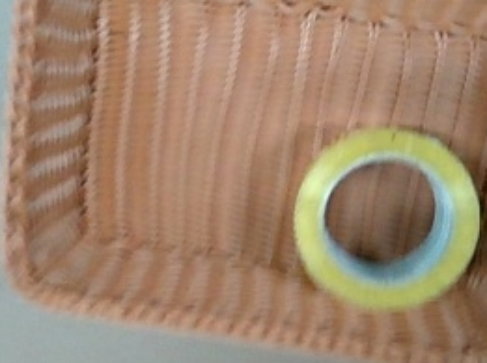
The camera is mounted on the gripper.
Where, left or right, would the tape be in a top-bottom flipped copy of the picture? right
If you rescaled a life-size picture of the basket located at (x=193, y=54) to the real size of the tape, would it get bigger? no
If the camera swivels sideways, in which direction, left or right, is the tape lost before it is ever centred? left
